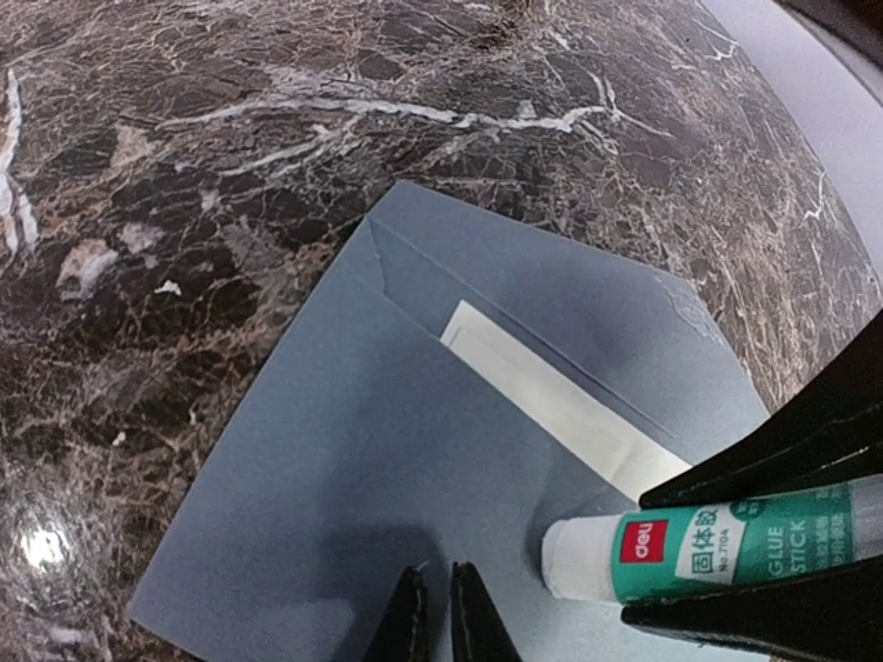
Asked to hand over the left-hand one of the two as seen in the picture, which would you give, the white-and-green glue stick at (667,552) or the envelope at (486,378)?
the envelope
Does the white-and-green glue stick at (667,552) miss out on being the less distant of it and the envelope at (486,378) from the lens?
no
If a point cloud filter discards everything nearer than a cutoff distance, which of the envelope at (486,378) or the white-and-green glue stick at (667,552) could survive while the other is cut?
the envelope
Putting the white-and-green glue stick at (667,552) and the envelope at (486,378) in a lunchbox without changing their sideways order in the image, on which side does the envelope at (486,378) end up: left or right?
left
